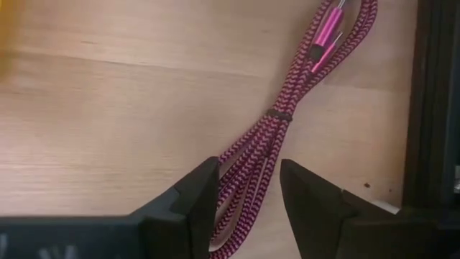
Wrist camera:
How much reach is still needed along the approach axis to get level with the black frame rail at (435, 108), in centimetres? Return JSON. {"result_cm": 1.0}
